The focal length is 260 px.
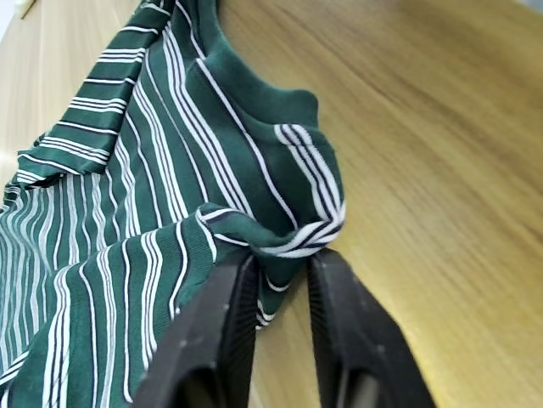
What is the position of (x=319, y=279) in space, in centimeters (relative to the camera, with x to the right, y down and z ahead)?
(1.2, 1.6, 7.2)

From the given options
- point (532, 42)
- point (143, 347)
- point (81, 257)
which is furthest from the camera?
point (81, 257)

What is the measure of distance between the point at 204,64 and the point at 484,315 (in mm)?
160

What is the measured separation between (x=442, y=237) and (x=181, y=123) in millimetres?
137

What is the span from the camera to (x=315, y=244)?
0.086 metres

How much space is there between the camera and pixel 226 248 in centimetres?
10.1

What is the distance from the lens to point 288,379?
0.108m

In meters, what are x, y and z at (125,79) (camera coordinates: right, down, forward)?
(-0.115, -0.108, 0.198)

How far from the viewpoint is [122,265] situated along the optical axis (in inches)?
5.41

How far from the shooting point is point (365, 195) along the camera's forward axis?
10.5 cm

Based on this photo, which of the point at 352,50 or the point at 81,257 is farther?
the point at 81,257

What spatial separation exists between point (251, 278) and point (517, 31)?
130 mm

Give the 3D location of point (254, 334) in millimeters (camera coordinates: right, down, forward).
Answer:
(-7, 36, 82)

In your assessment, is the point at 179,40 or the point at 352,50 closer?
the point at 352,50

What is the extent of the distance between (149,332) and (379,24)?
0.177 meters

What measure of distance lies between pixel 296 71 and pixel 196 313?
12.8 centimetres

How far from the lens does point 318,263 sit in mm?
77

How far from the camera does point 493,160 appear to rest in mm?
88

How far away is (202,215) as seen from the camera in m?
0.115

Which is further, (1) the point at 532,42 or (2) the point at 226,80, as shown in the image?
(2) the point at 226,80

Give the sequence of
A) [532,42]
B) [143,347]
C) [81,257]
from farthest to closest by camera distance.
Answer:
[81,257], [143,347], [532,42]

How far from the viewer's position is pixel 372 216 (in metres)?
0.103

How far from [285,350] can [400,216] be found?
7.3 cm
